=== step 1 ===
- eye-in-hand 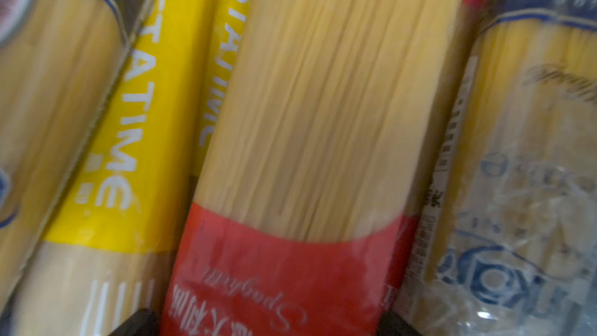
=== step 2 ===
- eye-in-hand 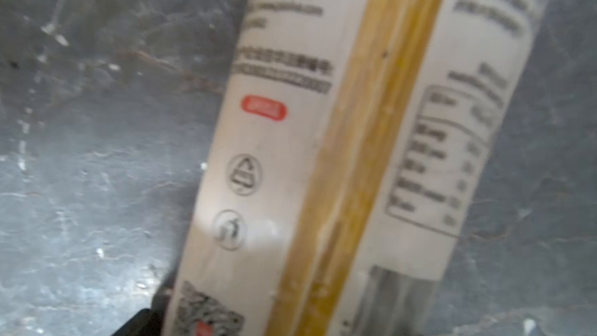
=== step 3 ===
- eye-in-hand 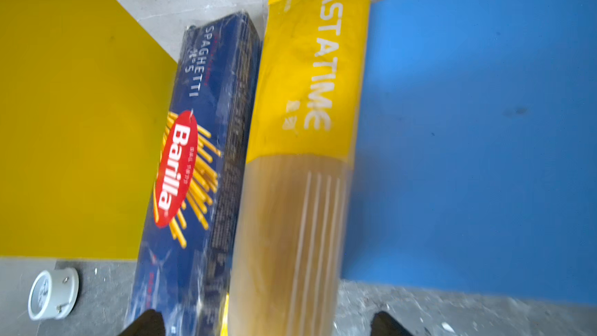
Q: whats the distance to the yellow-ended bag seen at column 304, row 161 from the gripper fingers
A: 82 millimeters
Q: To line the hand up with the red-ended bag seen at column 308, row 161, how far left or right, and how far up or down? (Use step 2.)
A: Right 12 millimeters and up 66 millimeters
